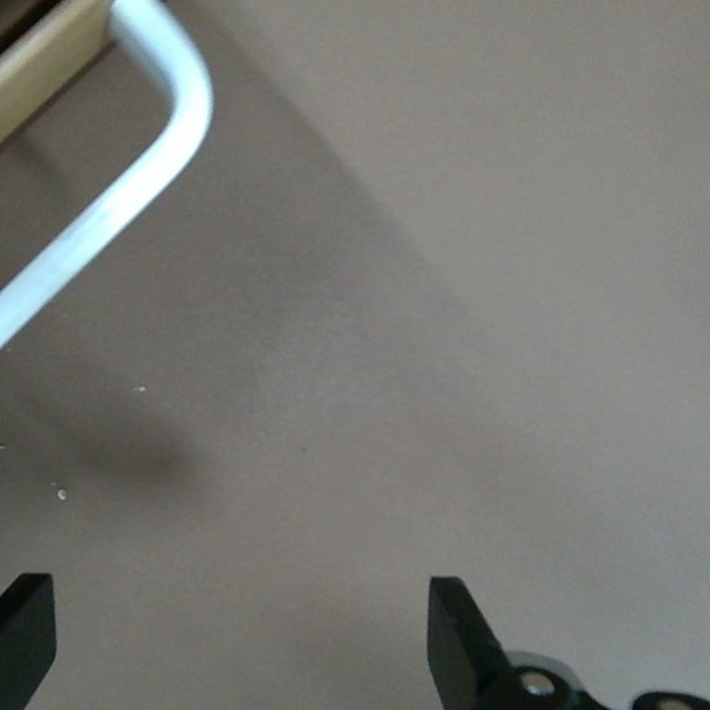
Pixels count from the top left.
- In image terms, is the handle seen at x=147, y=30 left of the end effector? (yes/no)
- yes
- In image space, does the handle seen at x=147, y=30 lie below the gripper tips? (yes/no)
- no
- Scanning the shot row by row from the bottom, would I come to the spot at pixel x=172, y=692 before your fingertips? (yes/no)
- yes
